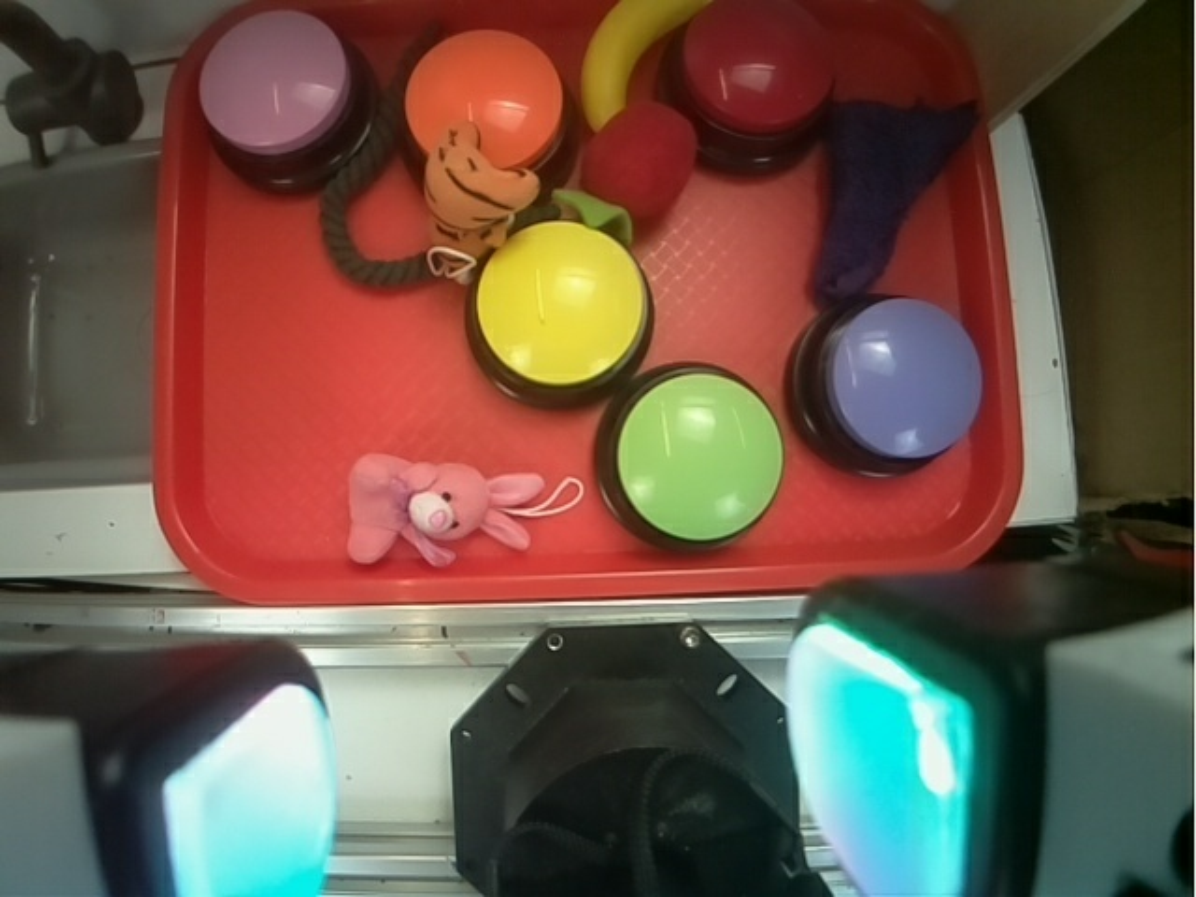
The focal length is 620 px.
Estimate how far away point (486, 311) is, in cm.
26.1
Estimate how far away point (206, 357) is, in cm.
29.2
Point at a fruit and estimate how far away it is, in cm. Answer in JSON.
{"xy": [643, 161], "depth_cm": 25.8}
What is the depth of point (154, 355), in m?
0.28
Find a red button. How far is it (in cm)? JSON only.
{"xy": [755, 70], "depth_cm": 26.9}
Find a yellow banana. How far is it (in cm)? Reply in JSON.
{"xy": [623, 56], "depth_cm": 28.0}
